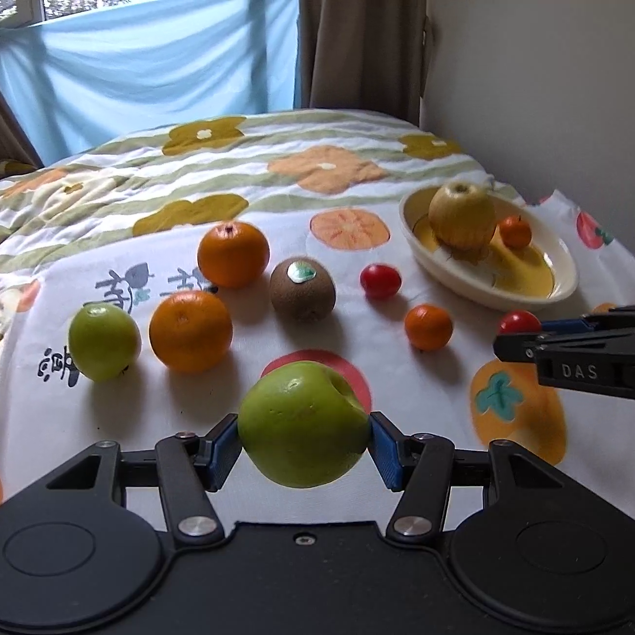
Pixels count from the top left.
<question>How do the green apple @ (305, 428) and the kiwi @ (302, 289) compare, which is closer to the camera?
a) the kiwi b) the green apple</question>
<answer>b)</answer>
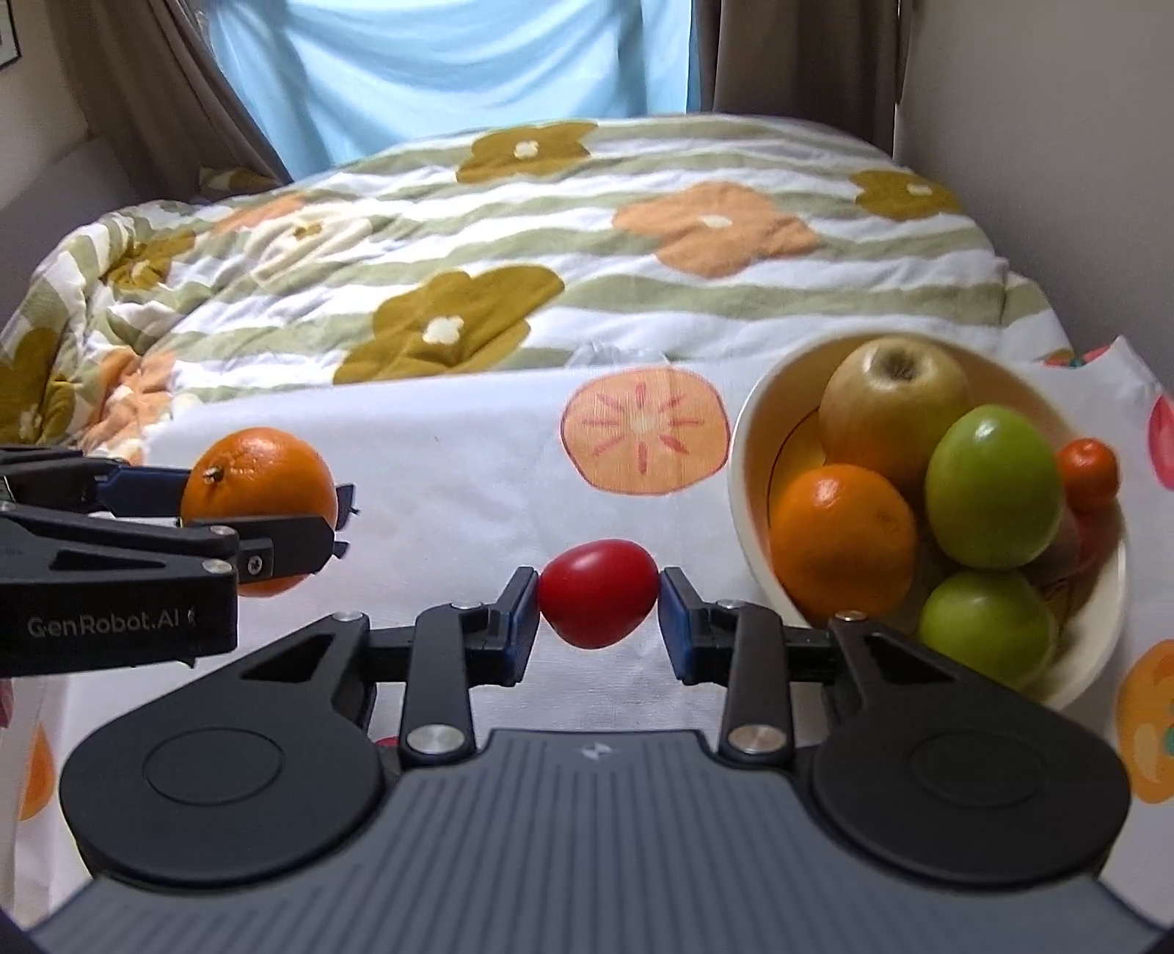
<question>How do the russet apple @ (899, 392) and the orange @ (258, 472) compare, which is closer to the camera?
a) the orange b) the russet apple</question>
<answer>a)</answer>
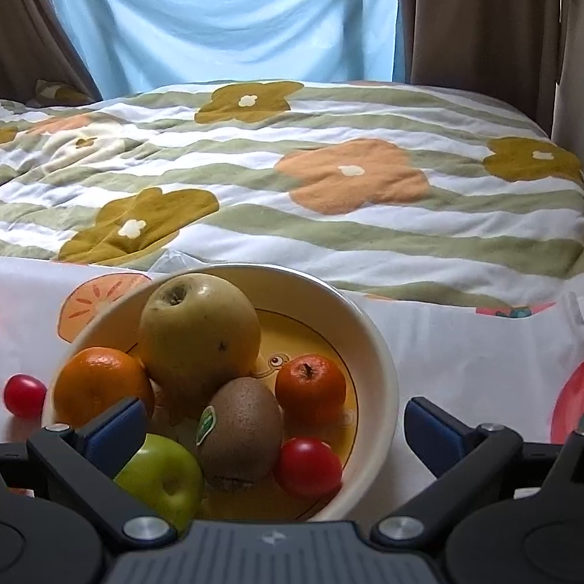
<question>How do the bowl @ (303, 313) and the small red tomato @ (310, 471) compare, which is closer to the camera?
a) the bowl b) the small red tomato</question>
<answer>b)</answer>
